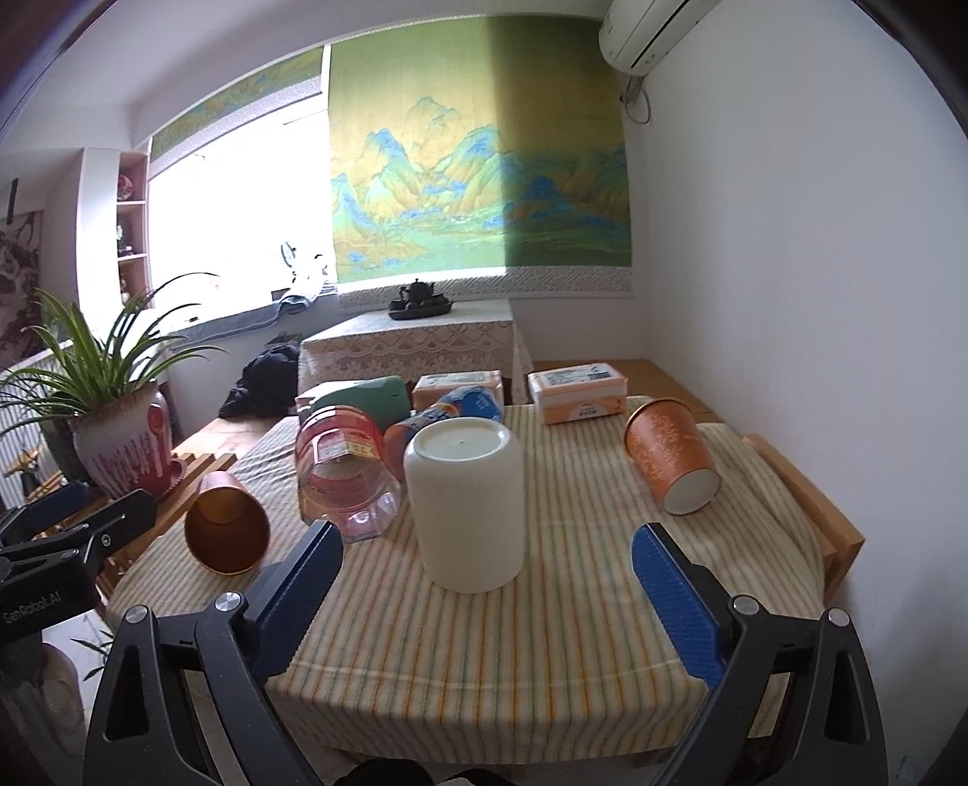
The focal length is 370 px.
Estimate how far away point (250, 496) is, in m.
0.237
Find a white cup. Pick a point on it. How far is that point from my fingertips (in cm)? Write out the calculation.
Where the fingertips would meet: pixel (489, 521), depth ≈ 12.9 cm
White cup: pixel (461, 465), depth ≈ 19.5 cm
Forward = object depth − fingertip depth = 19.5 − 12.9 = 6.6 cm
Right of the fingertips ≈ -1.4 cm
Down from the fingertips ≈ -1.2 cm
Distance = √(forward² + right² + down²) = √(6.6² + (-1.4)² + (-1.2)²) = 6.9 cm
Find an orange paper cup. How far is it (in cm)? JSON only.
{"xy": [663, 443], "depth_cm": 27.5}
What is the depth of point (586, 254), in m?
1.620
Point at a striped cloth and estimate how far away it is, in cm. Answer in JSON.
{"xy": [559, 664], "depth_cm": 16.9}
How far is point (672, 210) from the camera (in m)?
1.243
